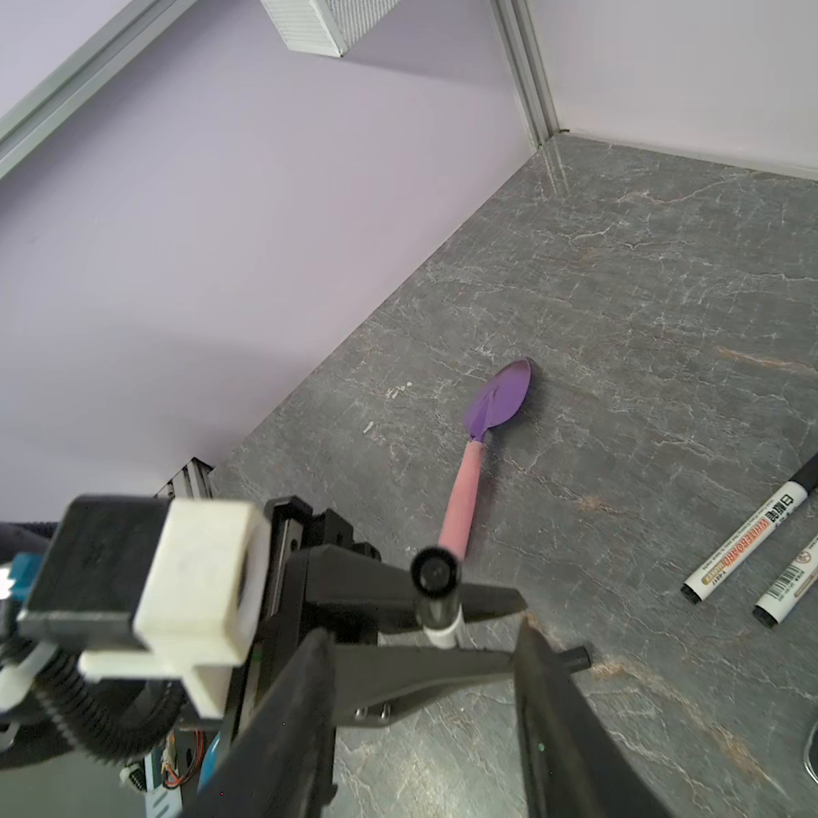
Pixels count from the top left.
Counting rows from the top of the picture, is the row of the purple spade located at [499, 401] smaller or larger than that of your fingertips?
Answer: smaller
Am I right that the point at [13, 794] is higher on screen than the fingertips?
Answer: no
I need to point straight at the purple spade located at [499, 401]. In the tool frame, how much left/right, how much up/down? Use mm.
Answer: right by 76 mm and down by 116 mm
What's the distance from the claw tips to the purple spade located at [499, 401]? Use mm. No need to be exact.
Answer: 366 mm
